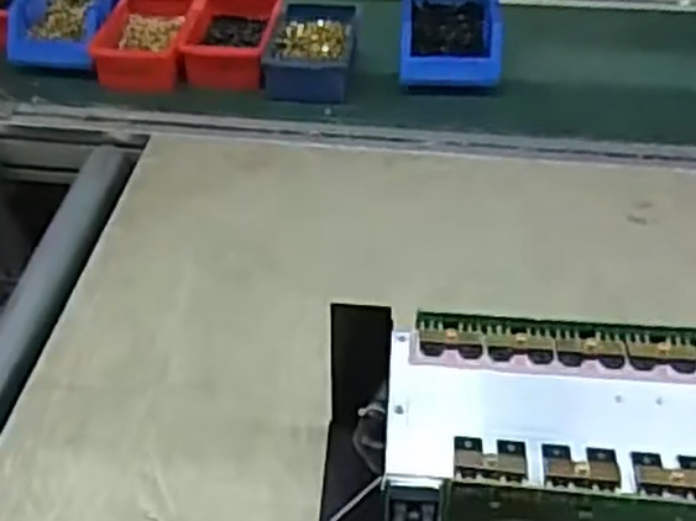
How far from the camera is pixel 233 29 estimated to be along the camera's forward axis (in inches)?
41.16

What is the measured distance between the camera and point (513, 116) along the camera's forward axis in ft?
3.080

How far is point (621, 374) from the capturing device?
52.4 cm

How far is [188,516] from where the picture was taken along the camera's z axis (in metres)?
0.583

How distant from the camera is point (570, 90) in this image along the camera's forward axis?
959 mm

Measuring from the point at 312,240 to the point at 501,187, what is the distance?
19.1cm

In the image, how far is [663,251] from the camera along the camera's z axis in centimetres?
78.6

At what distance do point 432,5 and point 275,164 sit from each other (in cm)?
30.5

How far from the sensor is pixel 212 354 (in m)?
0.688

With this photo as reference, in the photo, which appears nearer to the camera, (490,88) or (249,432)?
(249,432)

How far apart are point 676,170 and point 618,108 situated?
0.352 ft

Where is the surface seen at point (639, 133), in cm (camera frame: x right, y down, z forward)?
(29.1, -12.7, 91.6)

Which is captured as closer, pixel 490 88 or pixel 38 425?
pixel 38 425

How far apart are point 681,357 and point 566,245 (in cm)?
27.5

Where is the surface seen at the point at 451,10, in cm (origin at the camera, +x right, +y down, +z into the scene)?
(11.8, -28.6, 102.1)

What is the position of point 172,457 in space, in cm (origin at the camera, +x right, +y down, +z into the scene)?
(-12.4, 14.0, 61.9)

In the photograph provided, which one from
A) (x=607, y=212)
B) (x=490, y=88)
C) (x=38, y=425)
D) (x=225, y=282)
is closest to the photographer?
(x=38, y=425)

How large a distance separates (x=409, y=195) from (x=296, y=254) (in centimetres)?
13.3

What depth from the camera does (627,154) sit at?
0.899m

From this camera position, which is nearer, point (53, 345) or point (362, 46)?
point (53, 345)

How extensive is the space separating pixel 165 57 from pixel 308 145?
0.206 meters

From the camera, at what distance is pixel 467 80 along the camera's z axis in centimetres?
95.5

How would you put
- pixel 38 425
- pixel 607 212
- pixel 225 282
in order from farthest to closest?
pixel 607 212, pixel 225 282, pixel 38 425
